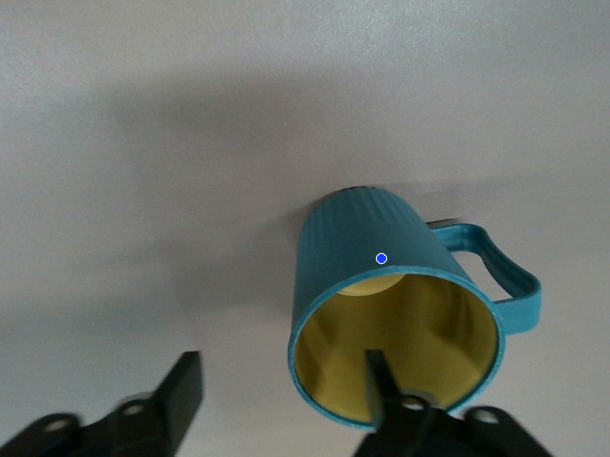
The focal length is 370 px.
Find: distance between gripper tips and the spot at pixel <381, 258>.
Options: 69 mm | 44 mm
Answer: 69 mm
